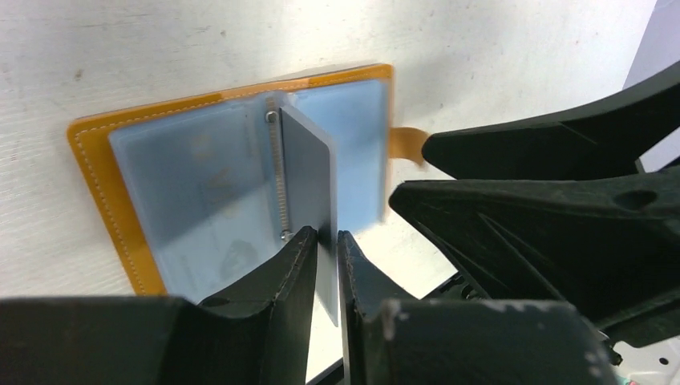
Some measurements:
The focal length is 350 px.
depth at the surface at (614,299): 11.0 centimeters
range the surface at (172,59) to the surface at (462,82): 20.4 centimeters
the surface at (256,272) depth value: 9.4 centimeters
the surface at (462,82) vs the surface at (172,59) nearer: the surface at (172,59)
the surface at (323,369) z-depth: 30.0 centimeters
the surface at (323,369)–the surface at (305,58) distance: 25.4 centimeters
depth reading for the surface at (553,48): 32.8 centimeters
